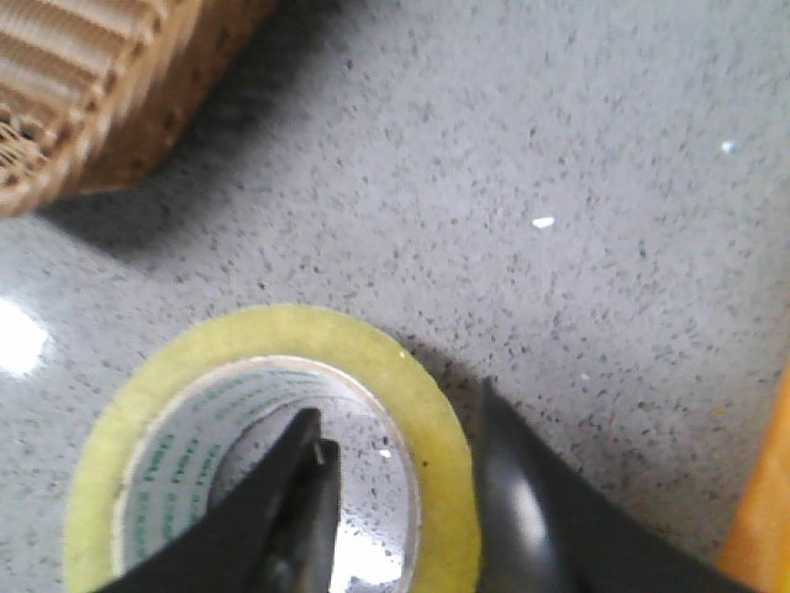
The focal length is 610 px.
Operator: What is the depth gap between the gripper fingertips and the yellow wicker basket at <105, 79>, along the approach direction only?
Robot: 93 mm from the fingertips.
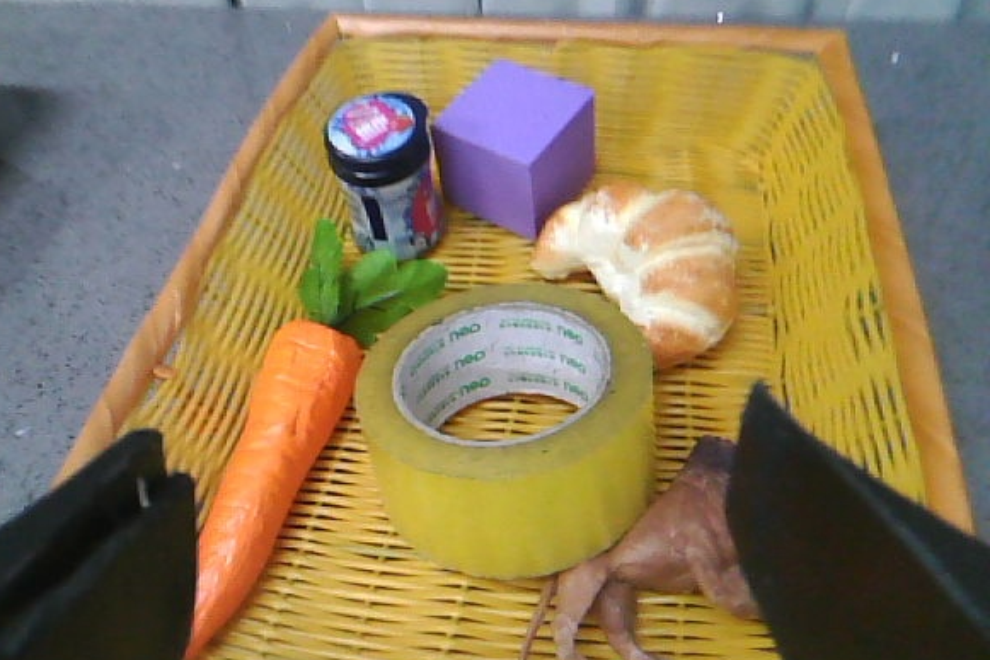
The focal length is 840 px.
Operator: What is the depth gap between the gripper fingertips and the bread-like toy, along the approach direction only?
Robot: 253 mm from the fingertips.
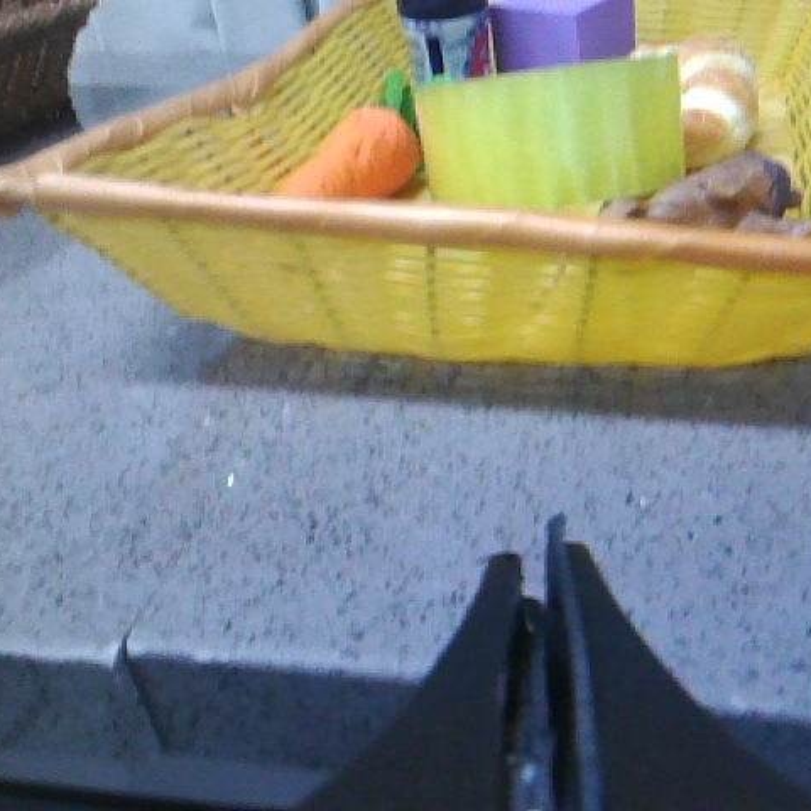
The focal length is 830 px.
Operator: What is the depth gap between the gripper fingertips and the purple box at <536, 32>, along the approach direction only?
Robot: 406 mm from the fingertips.
